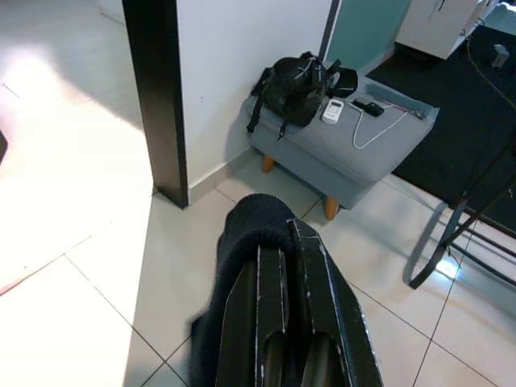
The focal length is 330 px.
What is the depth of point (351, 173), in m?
0.943
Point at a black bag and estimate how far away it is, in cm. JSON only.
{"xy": [293, 88], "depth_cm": 94.6}
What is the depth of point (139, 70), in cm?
85.3
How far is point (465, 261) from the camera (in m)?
1.154
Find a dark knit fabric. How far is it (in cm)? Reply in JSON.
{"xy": [256, 222], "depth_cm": 9.5}
